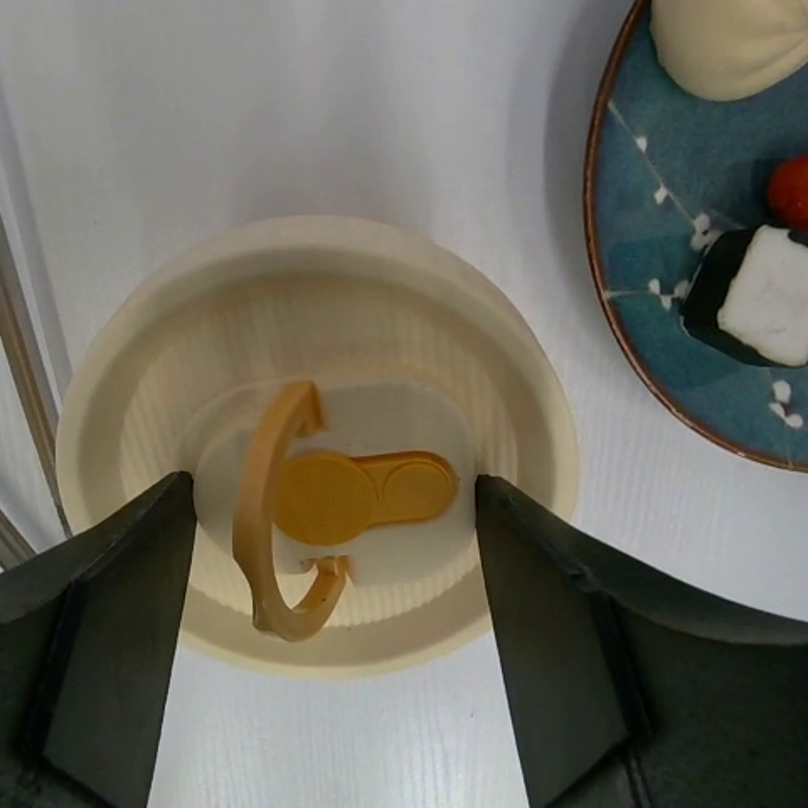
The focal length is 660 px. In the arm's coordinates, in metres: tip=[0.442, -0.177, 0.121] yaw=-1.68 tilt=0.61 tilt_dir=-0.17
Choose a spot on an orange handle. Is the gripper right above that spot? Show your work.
Orange handle: at (297, 416)
Spot straight below the gripper: (340, 495)
Gap right in the picture ≈ -0.009 m
Gap up in the picture ≈ 0.021 m
Picture right, in the arm's axes = (cos(yaw), sin(yaw)) = (cos(-1.68), sin(-1.68)) = (-0.109, -0.994)
Picture up, in the arm's axes = (-sin(yaw), cos(yaw)) = (0.994, -0.109)
Move = gap right × picture right + gap up × picture up = -0.009 × (-0.109, -0.994) + 0.021 × (0.994, -0.109) = (0.022, 0.007) m
New position = tip + move = (0.442, -0.177) + (0.022, 0.007) = (0.464, -0.170) m
Distance to move = √(0.022² + 0.007²) = 0.023 m
Lined up (within 0.02 m)? 0.023 ≥ 0.02, so no
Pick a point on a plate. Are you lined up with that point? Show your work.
Plate: at (680, 164)
Spot straight below the gripper: (340, 495)
Gap right in the picture ≈ 0.119 m
Gap up in the picture ≈ 0.083 m
Picture right, in the arm's axes = (cos(yaw), sin(yaw)) = (cos(-1.68), sin(-1.68)) = (-0.109, -0.994)
Picture up, in the arm's axes = (-sin(yaw), cos(yaw)) = (0.994, -0.109)
Move = gap right × picture right + gap up × picture up = 0.119 × (-0.109, -0.994) + 0.083 × (0.994, -0.109) = (0.070, -0.127) m
New position = tip + move = (0.442, -0.177) + (0.070, -0.127) = (0.512, -0.304) m
Distance to move = √(0.070² + (-0.127)²) = 0.145 m
Lined up (within 0.02 m)? 0.145 ≥ 0.02, so no
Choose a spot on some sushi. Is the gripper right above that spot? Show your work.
Sushi: at (768, 287)
Spot straight below the gripper: (340, 495)
Gap right in the picture ≈ 0.143 m
Gap up in the picture ≈ 0.043 m
Picture right, in the arm's axes = (cos(yaw), sin(yaw)) = (cos(-1.68), sin(-1.68)) = (-0.109, -0.994)
Picture up, in the arm's axes = (-sin(yaw), cos(yaw)) = (0.994, -0.109)
Move = gap right × picture right + gap up × picture up = 0.143 × (-0.109, -0.994) + 0.043 × (0.994, -0.109) = (0.027, -0.147) m
New position = tip + move = (0.442, -0.177) + (0.027, -0.147) = (0.469, -0.324) m
Distance to move = √(0.027² + (-0.147)²) = 0.149 m
Lined up (within 0.02 m)? 0.149 ≥ 0.02, so no
